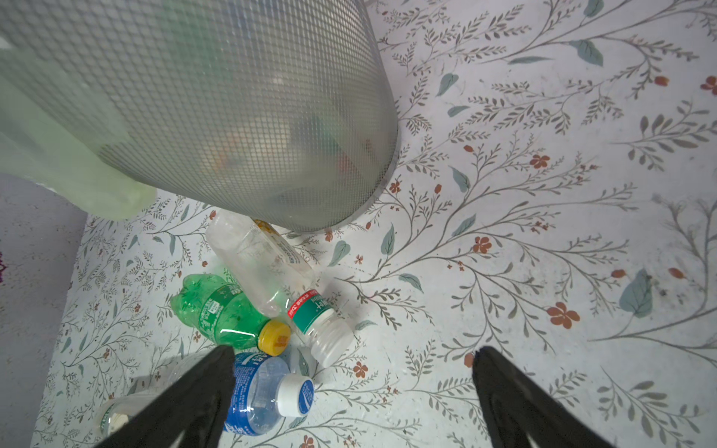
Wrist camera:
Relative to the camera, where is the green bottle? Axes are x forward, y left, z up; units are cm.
[27.2, 15.6, -9.1]
